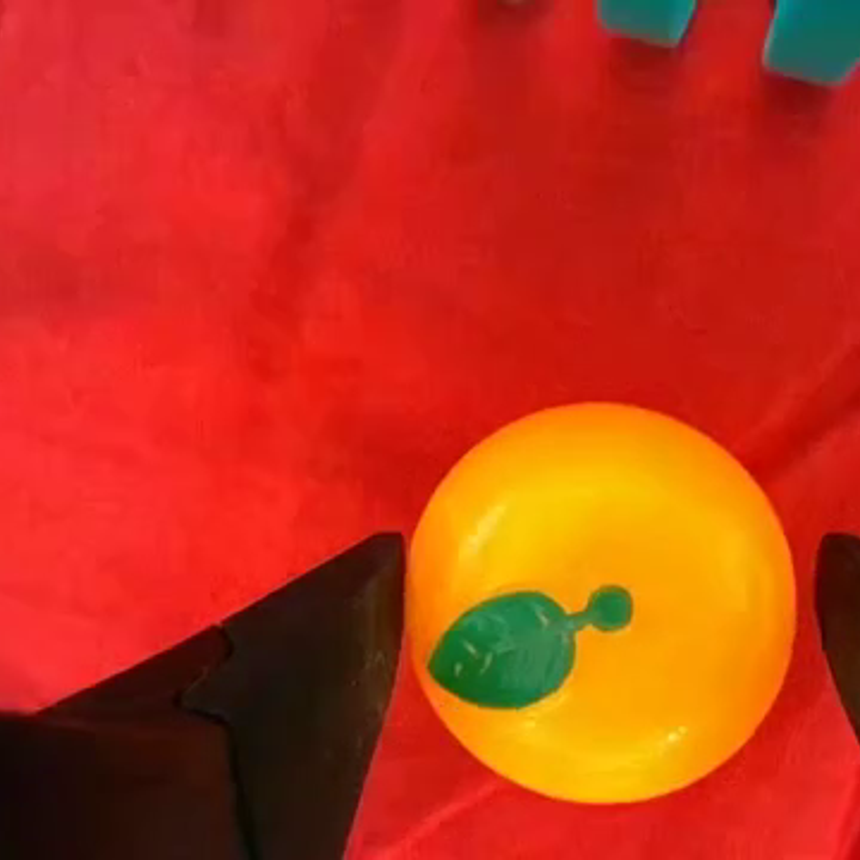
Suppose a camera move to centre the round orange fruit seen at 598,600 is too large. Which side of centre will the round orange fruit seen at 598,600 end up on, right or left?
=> Left
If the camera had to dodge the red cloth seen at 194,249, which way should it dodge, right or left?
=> Right
